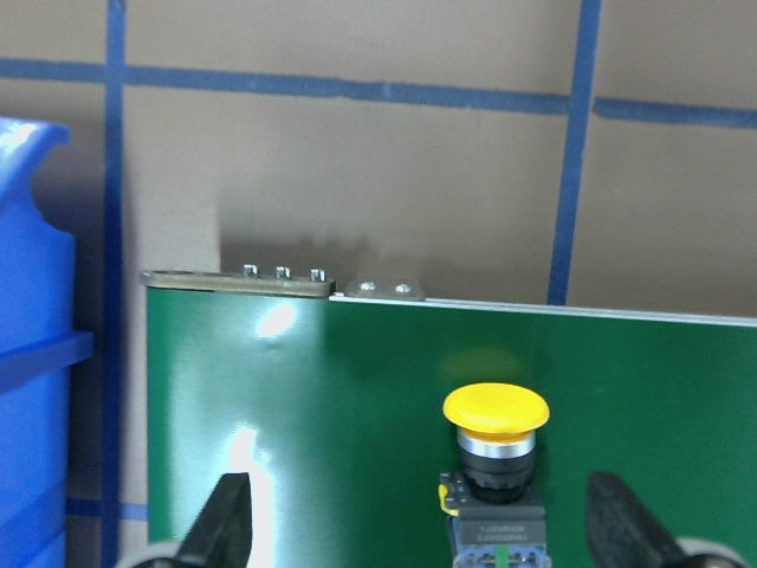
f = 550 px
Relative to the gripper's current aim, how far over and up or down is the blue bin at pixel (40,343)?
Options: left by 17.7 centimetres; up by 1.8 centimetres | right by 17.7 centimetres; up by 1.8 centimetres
left by 17.7 centimetres; up by 1.8 centimetres
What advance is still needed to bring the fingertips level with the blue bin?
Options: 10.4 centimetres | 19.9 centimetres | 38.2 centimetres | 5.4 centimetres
10.4 centimetres
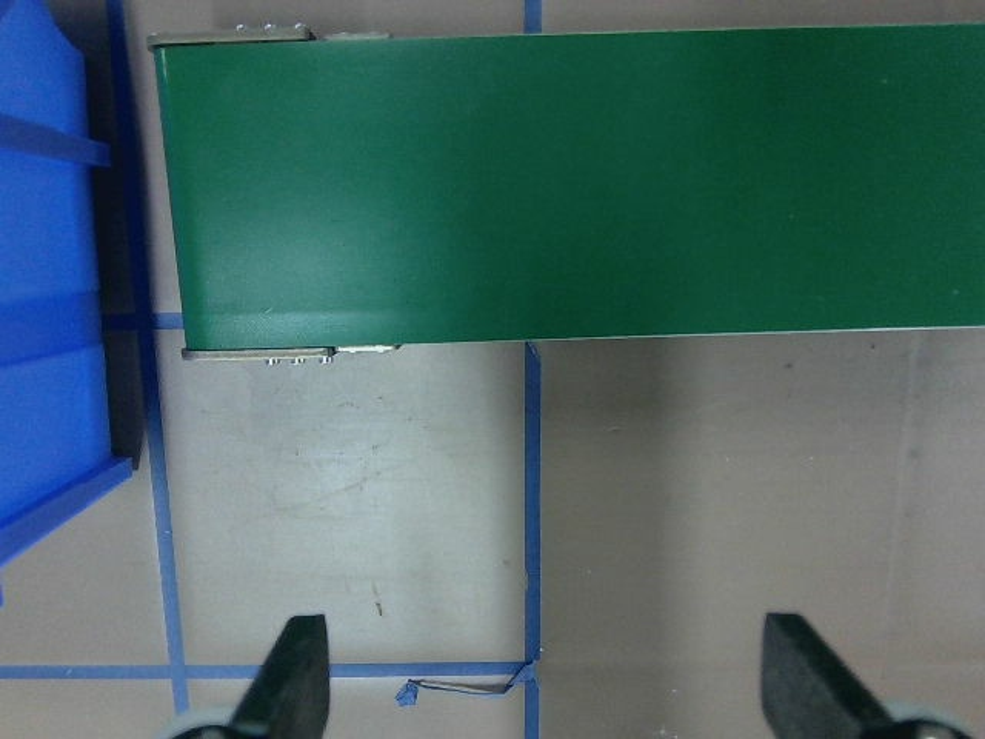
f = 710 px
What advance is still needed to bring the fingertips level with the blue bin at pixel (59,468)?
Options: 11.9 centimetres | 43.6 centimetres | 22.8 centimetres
22.8 centimetres
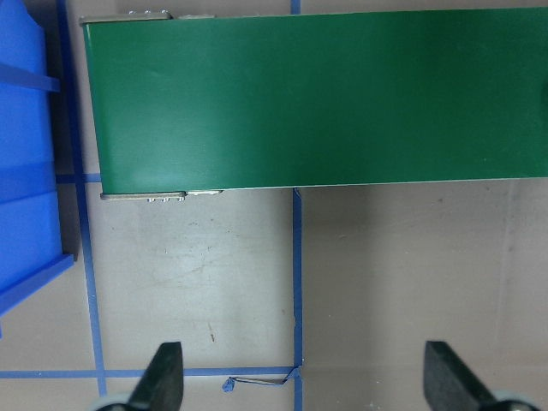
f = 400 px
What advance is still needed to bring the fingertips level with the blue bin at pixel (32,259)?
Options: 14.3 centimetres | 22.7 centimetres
22.7 centimetres
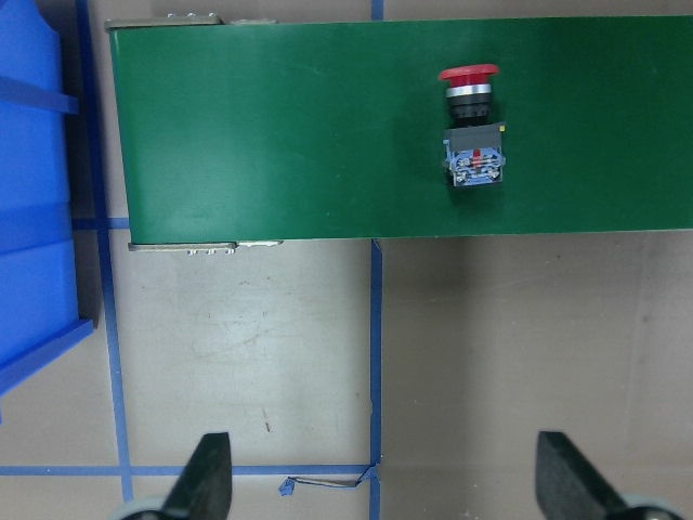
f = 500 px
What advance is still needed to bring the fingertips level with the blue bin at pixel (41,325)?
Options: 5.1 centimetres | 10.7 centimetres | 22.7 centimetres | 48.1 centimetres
22.7 centimetres
